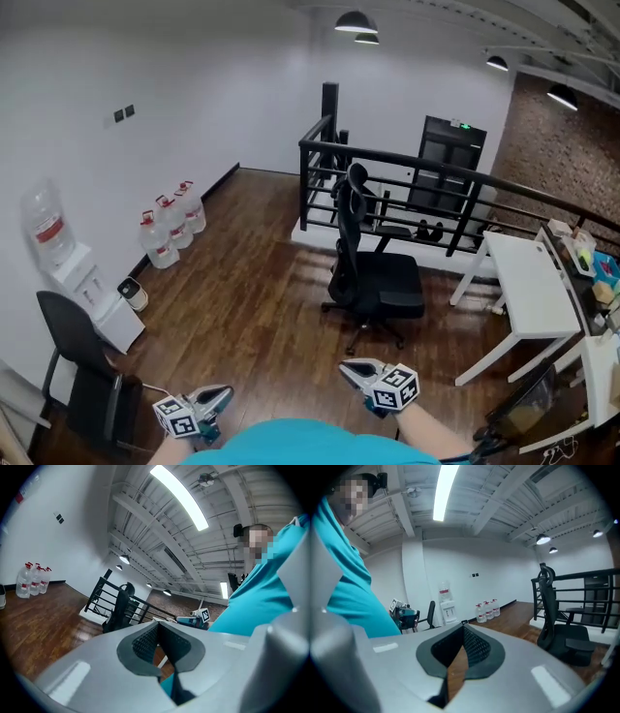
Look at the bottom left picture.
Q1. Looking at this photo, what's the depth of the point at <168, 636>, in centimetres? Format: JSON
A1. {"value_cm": 8.3}

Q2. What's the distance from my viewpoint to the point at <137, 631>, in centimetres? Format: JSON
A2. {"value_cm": 7.6}

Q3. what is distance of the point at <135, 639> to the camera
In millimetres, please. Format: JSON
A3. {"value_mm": 62}

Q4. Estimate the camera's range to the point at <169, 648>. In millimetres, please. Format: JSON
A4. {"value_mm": 79}

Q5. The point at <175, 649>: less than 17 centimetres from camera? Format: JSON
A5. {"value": true}

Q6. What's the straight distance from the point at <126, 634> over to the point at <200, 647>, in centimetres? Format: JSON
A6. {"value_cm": 7.2}

